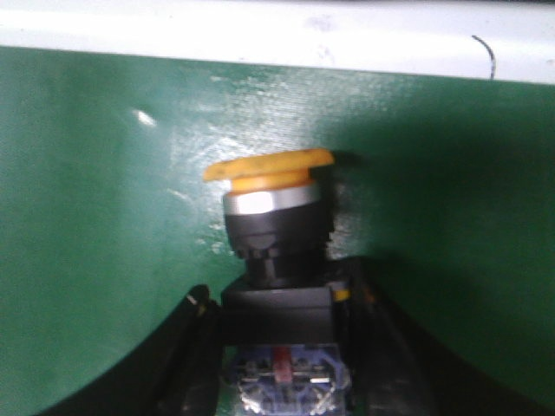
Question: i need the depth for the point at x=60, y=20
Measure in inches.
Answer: 6.2in from the camera.

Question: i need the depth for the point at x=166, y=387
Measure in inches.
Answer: 2.8in from the camera.

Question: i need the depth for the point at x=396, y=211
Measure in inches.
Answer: 5.2in from the camera.

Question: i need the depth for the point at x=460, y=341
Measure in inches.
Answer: 5.2in from the camera.

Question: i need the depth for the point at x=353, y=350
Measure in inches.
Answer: 3.1in from the camera.

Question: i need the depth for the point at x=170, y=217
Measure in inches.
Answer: 5.7in from the camera.

